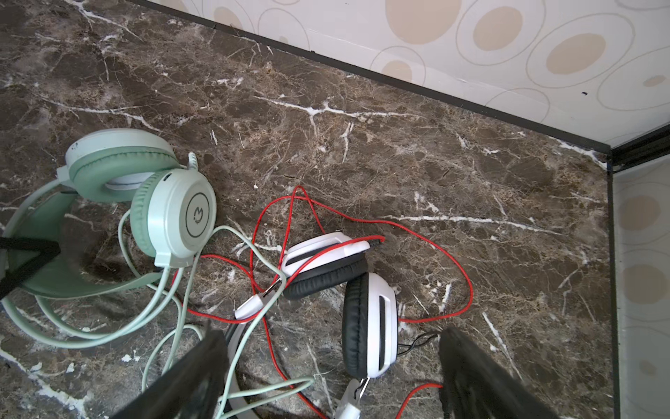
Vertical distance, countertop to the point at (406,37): 4.8 cm
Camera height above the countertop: 33.6 cm
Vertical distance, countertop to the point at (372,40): 2.8 cm
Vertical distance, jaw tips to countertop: 23.1 cm
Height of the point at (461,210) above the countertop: 0.0 cm
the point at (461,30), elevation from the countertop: 8.1 cm
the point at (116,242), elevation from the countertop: 0.0 cm
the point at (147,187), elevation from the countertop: 11.1 cm
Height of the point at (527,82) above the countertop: 4.0 cm
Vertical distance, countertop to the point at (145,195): 11.3 cm
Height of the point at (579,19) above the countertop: 13.1 cm
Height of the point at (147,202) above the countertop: 11.3 cm
